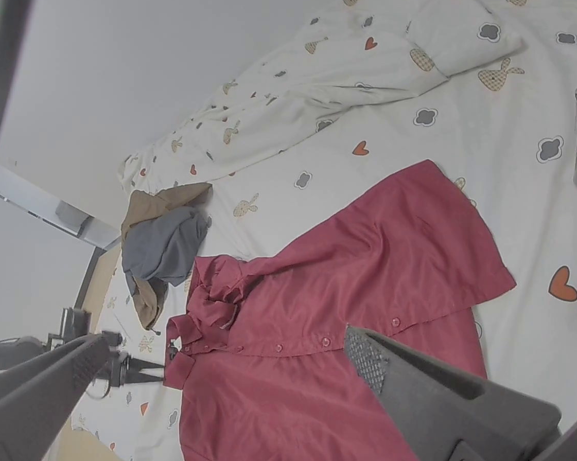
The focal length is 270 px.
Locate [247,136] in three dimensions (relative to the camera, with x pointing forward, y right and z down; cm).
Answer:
(74.0, -11.4, -27.2)

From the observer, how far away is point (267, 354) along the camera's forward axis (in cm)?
44.3

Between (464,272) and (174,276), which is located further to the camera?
(174,276)

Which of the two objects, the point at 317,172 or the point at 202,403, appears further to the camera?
the point at 317,172

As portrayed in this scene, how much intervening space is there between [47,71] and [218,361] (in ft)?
5.090

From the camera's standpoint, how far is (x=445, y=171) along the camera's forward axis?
0.400 metres

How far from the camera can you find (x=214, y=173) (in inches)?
35.06

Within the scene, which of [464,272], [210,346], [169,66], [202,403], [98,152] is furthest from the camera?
[98,152]

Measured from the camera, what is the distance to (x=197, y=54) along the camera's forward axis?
3.046 ft

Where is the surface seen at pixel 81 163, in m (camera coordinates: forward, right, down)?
(1.412, -1.385, -0.439)

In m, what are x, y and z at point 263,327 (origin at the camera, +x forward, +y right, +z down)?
(0.472, -0.040, 0.175)

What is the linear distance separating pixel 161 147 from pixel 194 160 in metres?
0.302

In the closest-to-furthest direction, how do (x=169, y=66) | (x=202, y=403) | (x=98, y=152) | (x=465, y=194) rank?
(x=465, y=194) < (x=202, y=403) < (x=169, y=66) < (x=98, y=152)

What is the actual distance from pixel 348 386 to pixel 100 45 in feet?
4.736

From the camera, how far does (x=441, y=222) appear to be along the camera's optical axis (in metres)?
0.358

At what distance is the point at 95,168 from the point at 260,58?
4.345 ft

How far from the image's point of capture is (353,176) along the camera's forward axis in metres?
0.514

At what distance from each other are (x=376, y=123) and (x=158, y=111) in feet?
3.625

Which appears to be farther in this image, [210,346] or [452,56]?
[210,346]

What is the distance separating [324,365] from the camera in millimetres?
377

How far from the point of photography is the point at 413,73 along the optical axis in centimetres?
44.8

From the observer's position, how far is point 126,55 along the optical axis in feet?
2.910

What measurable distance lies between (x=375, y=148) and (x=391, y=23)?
0.369 m
